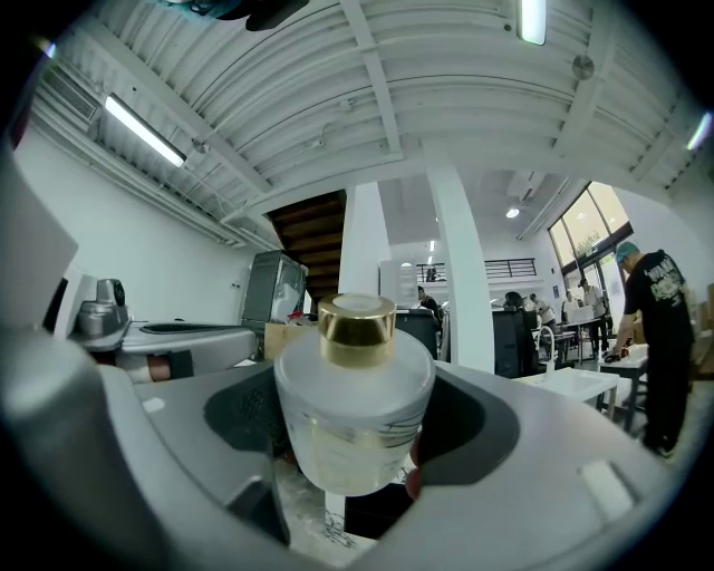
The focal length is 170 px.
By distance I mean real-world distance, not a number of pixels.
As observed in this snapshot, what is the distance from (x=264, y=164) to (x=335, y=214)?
3.596ft

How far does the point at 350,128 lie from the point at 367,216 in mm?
1030

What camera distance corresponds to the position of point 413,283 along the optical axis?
2.289m

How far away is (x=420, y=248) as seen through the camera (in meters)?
6.222

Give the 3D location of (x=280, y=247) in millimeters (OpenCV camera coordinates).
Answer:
(-1406, -637, 2968)

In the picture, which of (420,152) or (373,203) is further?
(373,203)

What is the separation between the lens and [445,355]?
1415mm

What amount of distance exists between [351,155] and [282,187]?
34.43 inches

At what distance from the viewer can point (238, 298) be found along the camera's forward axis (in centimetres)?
304.2

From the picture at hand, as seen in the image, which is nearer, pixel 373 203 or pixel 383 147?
pixel 383 147

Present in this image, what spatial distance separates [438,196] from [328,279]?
2.281 m

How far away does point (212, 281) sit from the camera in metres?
2.573

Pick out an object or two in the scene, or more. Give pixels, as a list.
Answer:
- frosted glass bottle (354, 415)
- white table (579, 385)
- person (658, 335)

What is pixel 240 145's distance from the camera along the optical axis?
132.8 cm

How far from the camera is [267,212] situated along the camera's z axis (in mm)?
2213

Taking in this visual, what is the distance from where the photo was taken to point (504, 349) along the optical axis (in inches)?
40.36

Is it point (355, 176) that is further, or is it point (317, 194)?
point (317, 194)

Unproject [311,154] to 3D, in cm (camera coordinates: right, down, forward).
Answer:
(-47.7, -136.8, 154.5)
